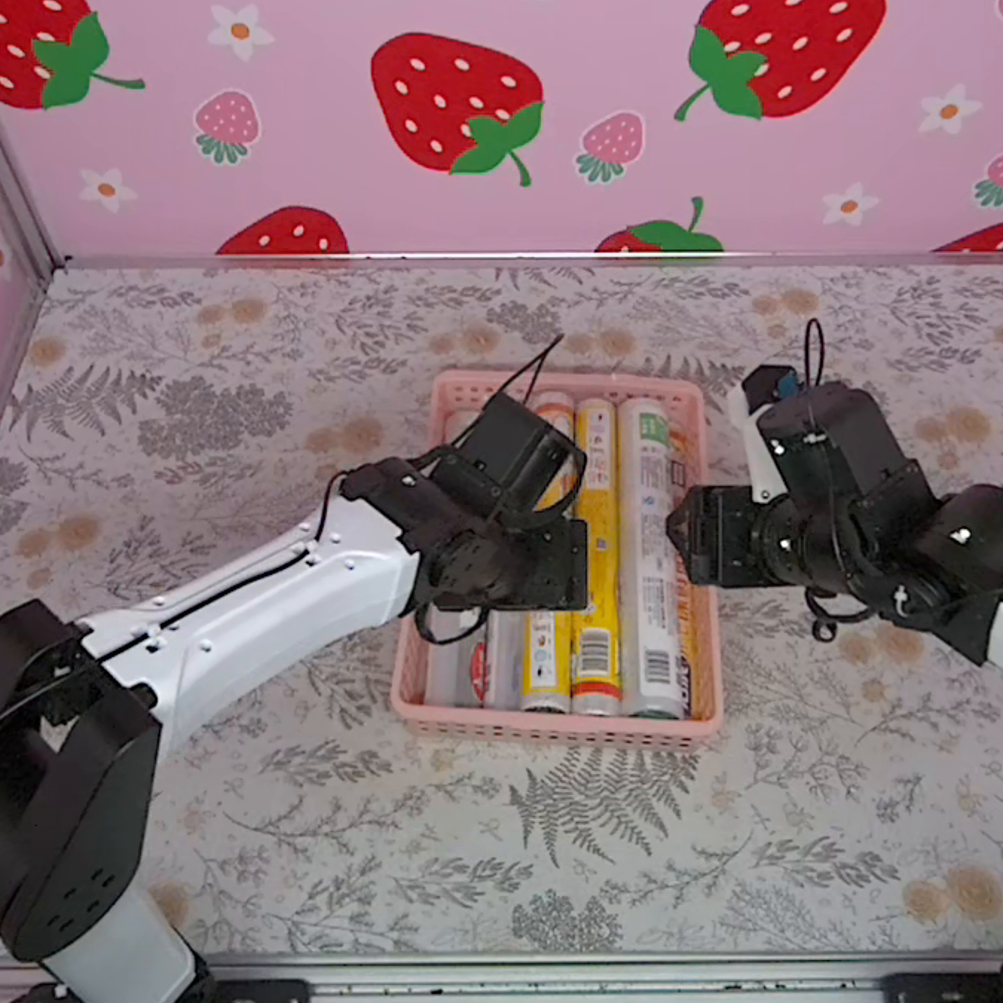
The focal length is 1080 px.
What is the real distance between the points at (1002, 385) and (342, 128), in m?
0.74
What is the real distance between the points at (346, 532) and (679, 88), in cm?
69.0
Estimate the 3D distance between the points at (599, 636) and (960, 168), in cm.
67.9
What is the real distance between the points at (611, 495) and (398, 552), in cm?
40.8
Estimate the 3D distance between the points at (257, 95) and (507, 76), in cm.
25.7
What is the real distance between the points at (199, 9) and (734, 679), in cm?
78.6
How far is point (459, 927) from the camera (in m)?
0.81
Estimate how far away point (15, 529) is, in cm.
102.1
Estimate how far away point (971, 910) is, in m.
0.81
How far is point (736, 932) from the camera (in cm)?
80.3
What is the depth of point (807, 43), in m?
1.06
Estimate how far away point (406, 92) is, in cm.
110.9
